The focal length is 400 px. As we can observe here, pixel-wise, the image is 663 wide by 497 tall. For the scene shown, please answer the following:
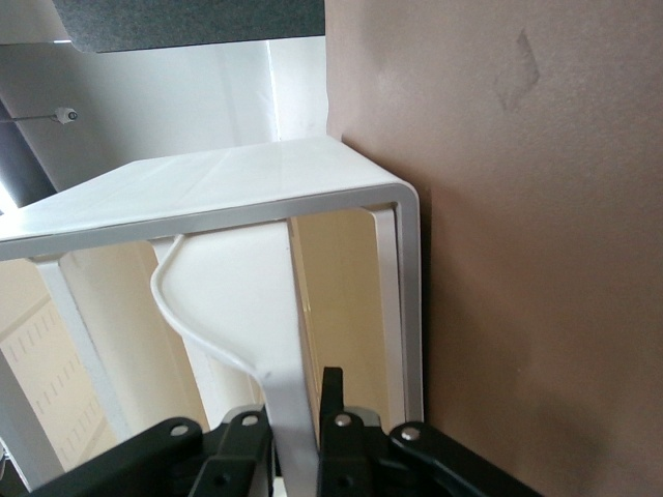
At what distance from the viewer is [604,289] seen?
0.368ft

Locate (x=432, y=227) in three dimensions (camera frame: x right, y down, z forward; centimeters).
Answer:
(6.0, -1.6, 24.5)

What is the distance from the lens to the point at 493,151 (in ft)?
0.535

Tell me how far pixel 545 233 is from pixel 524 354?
52mm

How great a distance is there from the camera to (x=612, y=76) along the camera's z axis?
10.1cm

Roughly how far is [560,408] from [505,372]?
3.7cm

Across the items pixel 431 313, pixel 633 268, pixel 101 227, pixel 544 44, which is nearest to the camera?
pixel 633 268

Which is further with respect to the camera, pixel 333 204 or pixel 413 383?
pixel 413 383

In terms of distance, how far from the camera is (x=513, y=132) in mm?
147

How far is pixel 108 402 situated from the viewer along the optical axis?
27.2 centimetres

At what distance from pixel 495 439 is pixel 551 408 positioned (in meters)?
0.060

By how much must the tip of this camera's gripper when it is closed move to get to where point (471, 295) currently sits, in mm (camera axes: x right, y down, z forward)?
(79, -41, 37)

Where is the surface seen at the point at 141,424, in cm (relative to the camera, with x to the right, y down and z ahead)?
(-14.5, 12.9, 30.0)

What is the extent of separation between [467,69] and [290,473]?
17.3 centimetres

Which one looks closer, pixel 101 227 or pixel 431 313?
pixel 101 227

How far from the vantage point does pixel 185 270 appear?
0.191m

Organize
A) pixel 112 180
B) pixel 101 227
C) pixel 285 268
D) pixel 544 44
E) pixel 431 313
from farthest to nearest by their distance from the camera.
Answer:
pixel 112 180 > pixel 431 313 > pixel 101 227 > pixel 285 268 > pixel 544 44

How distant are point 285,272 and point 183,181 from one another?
19.8 centimetres

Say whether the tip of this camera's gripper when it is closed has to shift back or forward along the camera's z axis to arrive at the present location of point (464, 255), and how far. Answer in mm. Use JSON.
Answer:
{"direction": "forward", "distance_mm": 41}

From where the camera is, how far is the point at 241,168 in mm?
366

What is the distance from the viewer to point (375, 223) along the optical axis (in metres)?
0.256

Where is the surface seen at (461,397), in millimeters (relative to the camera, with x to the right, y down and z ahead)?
(74, 84, 233)

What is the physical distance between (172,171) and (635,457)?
411mm

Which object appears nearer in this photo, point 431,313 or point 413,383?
point 431,313

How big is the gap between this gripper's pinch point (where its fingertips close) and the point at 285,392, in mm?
51

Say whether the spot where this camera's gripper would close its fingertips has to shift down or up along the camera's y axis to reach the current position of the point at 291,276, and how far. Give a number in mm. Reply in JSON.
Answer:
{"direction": "up", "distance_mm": 52}

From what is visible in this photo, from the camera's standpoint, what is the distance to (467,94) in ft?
0.585
